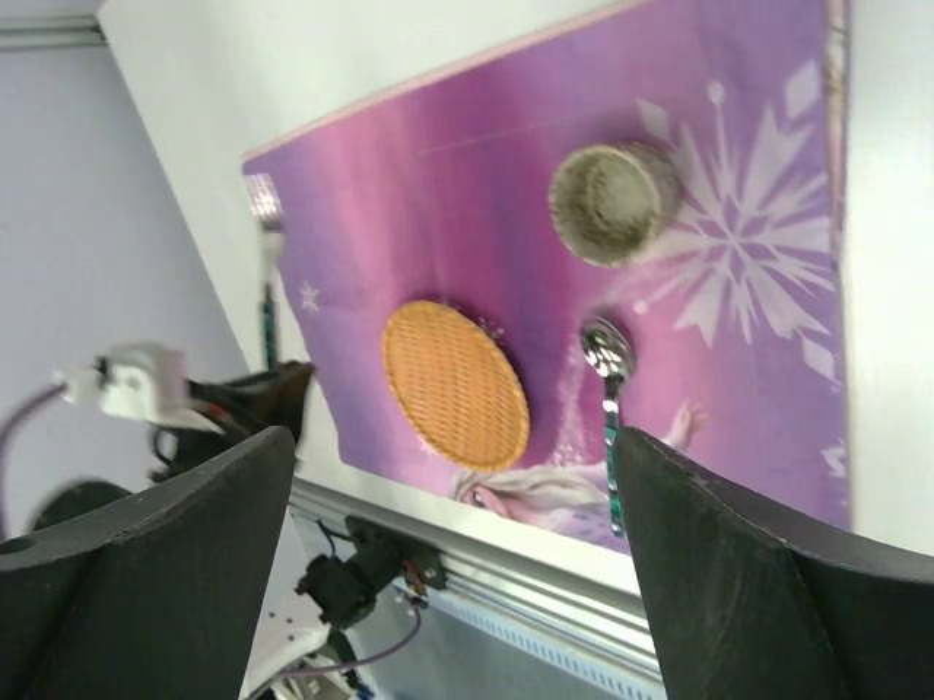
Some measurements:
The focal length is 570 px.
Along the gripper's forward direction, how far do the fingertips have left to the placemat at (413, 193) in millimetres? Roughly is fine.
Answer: 333 mm
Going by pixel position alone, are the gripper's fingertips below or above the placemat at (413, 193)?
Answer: Below
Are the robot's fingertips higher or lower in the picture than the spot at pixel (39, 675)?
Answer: Higher
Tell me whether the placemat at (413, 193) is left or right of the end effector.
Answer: Left
